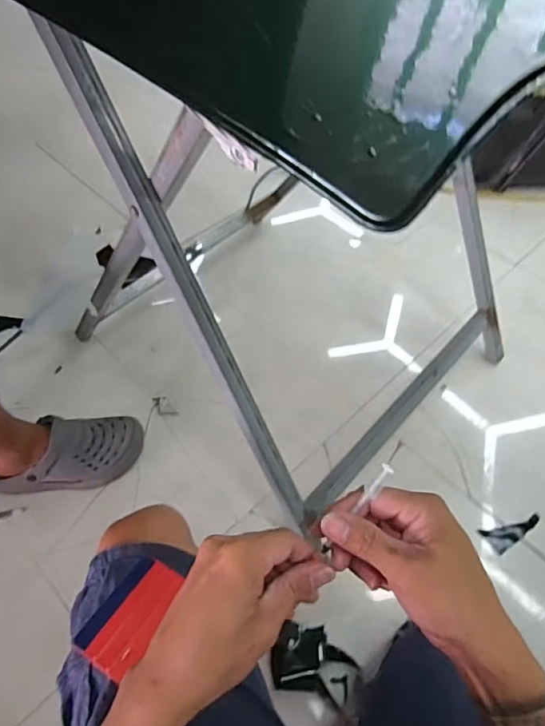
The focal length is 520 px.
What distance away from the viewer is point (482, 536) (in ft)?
2.86

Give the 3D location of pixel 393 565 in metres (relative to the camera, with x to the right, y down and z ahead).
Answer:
(0.070, 0.117, 0.300)

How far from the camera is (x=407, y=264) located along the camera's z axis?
1200 mm

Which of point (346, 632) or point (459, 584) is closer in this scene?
point (459, 584)

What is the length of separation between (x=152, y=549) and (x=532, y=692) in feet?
1.15

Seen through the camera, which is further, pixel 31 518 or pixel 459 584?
pixel 31 518

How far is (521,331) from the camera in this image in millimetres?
1292

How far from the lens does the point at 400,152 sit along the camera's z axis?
126.0 cm

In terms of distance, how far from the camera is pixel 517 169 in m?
1.45

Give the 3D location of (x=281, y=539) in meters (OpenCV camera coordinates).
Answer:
(0.006, 0.110, 0.322)

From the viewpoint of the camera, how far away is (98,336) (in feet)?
3.51

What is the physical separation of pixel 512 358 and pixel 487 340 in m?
0.28

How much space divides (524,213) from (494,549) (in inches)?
36.60

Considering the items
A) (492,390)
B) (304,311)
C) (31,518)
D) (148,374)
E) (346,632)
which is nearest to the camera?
(346,632)

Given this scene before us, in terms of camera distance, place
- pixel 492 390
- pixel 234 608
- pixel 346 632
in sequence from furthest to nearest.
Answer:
pixel 492 390 → pixel 346 632 → pixel 234 608

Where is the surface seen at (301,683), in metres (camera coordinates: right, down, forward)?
(0.041, 0.450, 0.725)

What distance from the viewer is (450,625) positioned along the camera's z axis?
0.954 feet

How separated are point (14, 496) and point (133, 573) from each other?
0.46 meters

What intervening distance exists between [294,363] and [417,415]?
272mm

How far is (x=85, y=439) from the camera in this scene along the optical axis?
862 mm

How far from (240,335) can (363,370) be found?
273mm

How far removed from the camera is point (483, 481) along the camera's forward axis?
924 millimetres

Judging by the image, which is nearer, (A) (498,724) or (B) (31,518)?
(A) (498,724)
